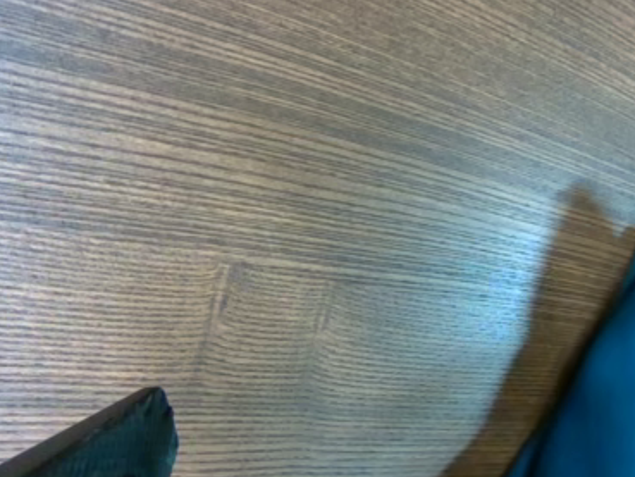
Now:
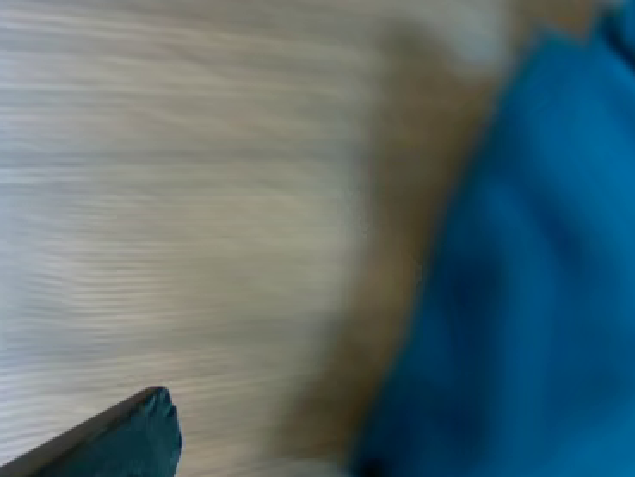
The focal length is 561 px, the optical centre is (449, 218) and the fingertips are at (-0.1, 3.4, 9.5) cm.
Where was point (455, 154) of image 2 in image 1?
[600, 287]
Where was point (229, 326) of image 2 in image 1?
[420, 403]
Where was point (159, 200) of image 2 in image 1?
[404, 299]
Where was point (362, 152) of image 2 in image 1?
[539, 277]
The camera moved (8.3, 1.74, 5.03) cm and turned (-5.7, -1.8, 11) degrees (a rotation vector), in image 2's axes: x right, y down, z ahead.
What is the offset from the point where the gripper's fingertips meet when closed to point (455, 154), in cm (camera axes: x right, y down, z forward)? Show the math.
Match in image 1: (600, 287)
Lens distortion: small
With the camera's turn undone = (600, 287) rotated by (5.7, 1.8, -11) degrees = (623, 200)
Parallax in x = 623 − 455 = 168 px
Pixels from centre = 623 − 449 = 174 px
Depth = (focal length × move right − pixels from centre × move ahead) / parallax = (561 × 8.3 − 174 × 5.03) / 168 = (4656.3 − 875.22) / 168 = 3781.08 / 168 = 22.5 cm
Right of the camera = (x − centre x) × depth / focal length = (455 − 449) × 22.5 / 561 = 0.2 cm
Down from the camera = (y − centre y) × depth / focal length = (154 − 218) × 22.5 / 561 = -2.6 cm
Offset = (right, down, depth) − fingertips = (0.2, -2.6, 22.5) − (-0.1, 3.4, 9.5) = (0.3, -6.0, 13.0) cm
Would the fingertips close on that exact spot? no
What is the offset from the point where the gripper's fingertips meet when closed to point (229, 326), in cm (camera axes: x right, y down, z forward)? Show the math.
Match in image 1: (420, 403)
Lens distortion: small
With the camera's turn undone = (420, 403) rotated by (5.7, 1.8, -11) degrees = (468, 344)
Parallax in x = 468 − 229 = 239 px
Pixels from centre = 468 − 449 = 19 px
Depth = (focal length × move right − pixels from centre × move ahead) / parallax = (561 × 8.3 − 19 × 5.03) / 239 = (4656.3 − 95.57) / 239 = 4560.73 / 239 = 19.1 cm
Right of the camera = (x − centre x) × depth / focal length = (229 − 449) × 19.1 / 561 = -7.5 cm
Down from the camera = (y − centre y) × depth / focal length = (326 − 218) × 19.1 / 561 = 3.7 cm
Offset = (right, down, depth) − fingertips = (-7.5, 3.7, 19.1) − (-0.1, 3.4, 9.5) = (-7.4, 0.3, 9.6) cm
Would the fingertips close on that exact spot? no
